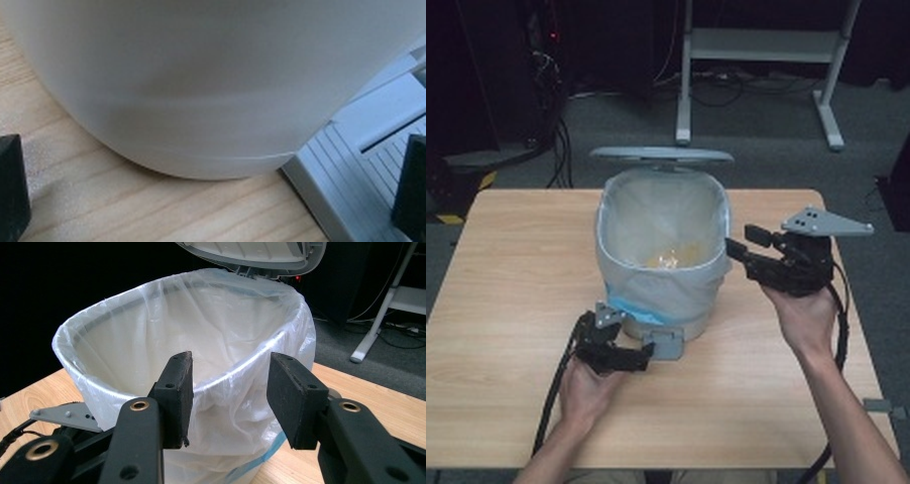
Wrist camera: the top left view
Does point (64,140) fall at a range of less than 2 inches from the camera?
no
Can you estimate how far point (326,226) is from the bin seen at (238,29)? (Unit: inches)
2.9 inches
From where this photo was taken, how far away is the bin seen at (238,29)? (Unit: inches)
2.2 inches
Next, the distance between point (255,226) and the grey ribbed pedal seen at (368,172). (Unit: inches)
1.3 inches
